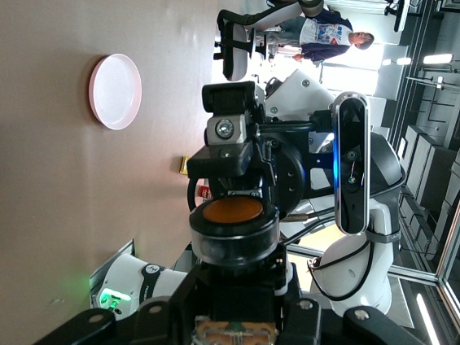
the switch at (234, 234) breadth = 4 centimetres.
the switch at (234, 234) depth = 13 centimetres.
